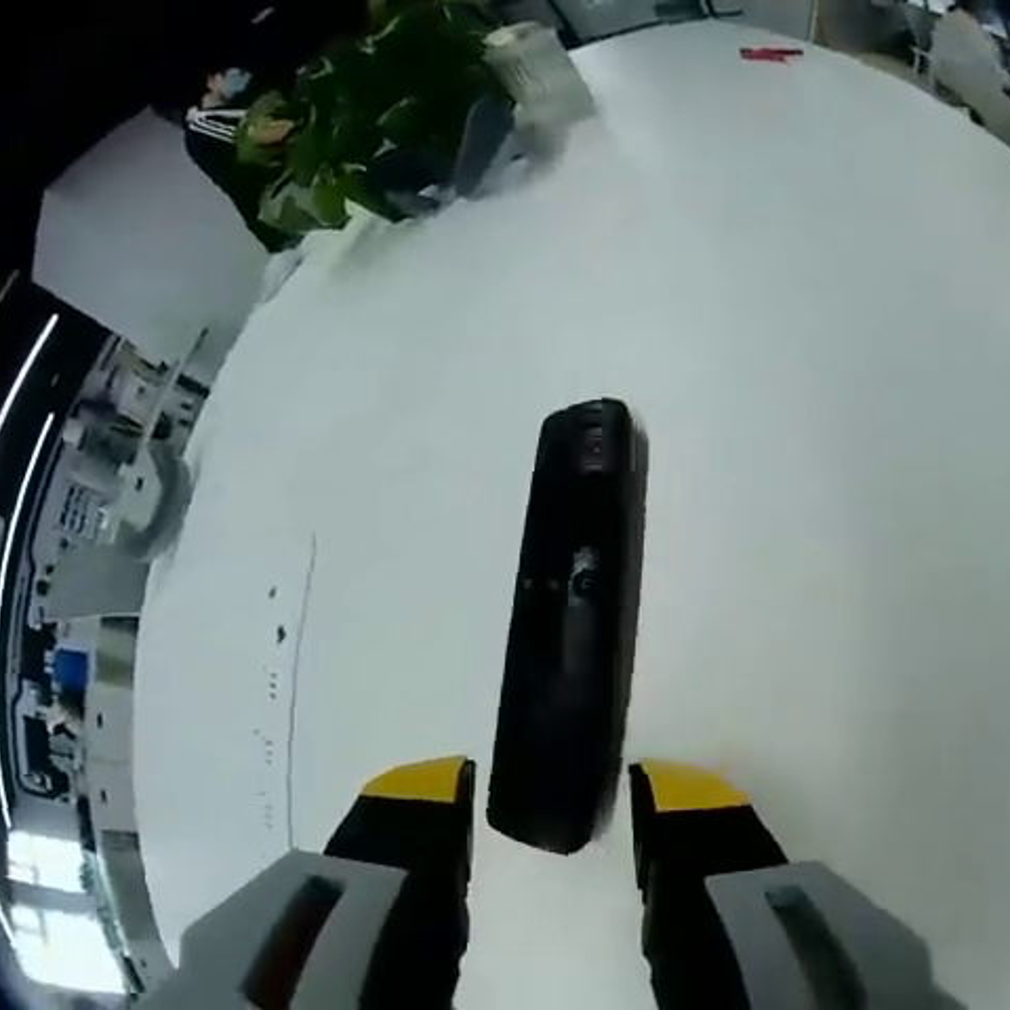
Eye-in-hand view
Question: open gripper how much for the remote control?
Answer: 4.0 cm.

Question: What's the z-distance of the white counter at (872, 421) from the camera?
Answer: 12.3 cm.

